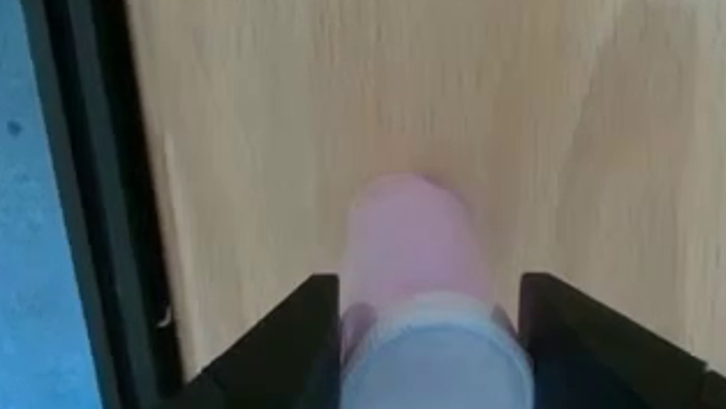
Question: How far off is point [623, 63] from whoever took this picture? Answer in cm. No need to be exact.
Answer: about 14cm

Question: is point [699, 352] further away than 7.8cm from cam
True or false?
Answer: true

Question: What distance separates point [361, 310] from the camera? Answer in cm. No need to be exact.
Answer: about 11cm

